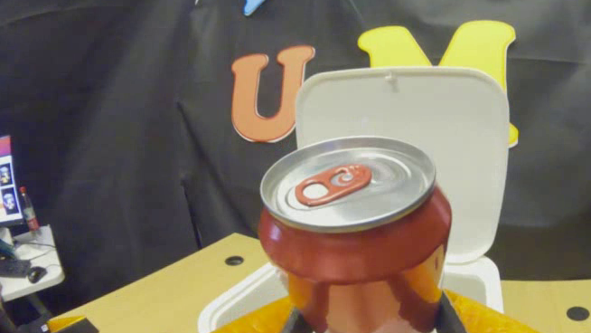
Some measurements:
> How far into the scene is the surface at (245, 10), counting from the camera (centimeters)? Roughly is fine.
85
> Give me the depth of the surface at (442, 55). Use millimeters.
491
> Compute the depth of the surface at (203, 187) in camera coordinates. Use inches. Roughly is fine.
41
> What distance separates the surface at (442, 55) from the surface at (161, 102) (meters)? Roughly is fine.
0.95
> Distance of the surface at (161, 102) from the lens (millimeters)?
993
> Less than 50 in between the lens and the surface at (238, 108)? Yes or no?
Yes
